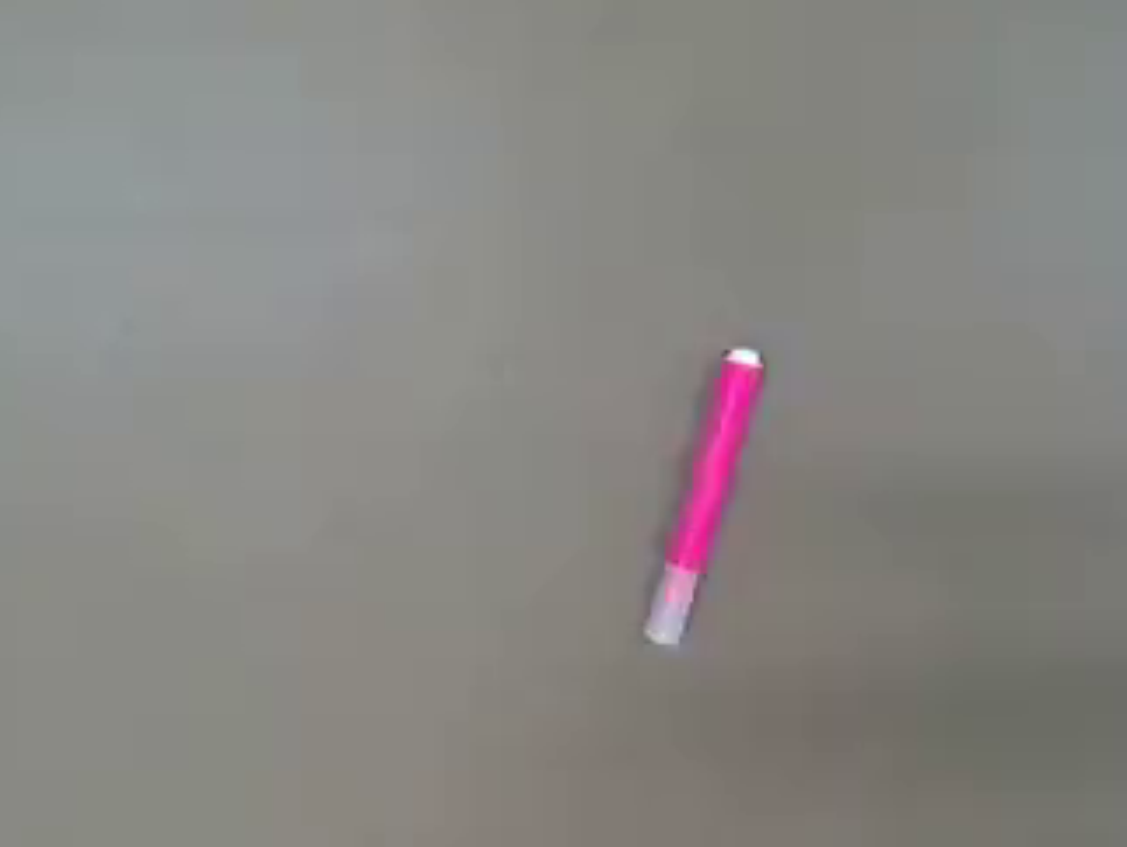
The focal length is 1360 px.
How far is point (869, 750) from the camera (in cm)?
61.5
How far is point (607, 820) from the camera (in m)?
0.625
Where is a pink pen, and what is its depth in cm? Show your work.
Pixel: (740, 372)
Edge pixels: (662, 646), (748, 350)
Apparent size = √((748 - 662)² + (646 - 350)²) = 308 px
Real size ≈ 13.4 cm
Depth = focal length × real size / apparent size = 1360 × 13.4 / 308 = 59.2 cm
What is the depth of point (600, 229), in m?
0.581
